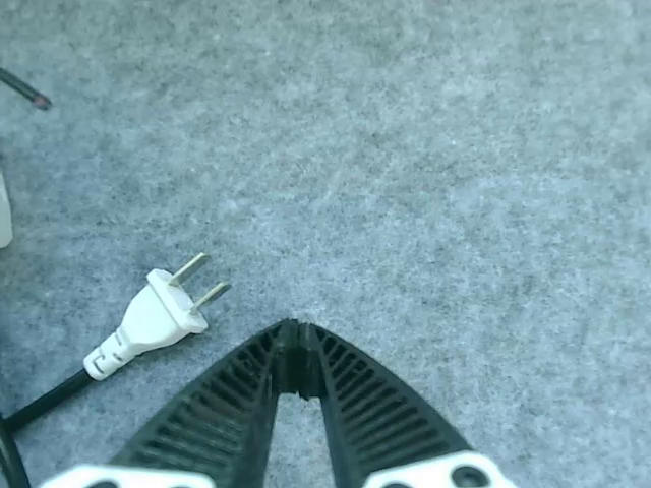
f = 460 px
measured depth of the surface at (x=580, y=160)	0.165 meters
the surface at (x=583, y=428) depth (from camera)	0.151 meters
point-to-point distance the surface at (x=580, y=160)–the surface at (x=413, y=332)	0.087 meters
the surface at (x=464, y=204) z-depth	0.162 meters
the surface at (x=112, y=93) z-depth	0.169 meters
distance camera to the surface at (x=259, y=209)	0.161 meters
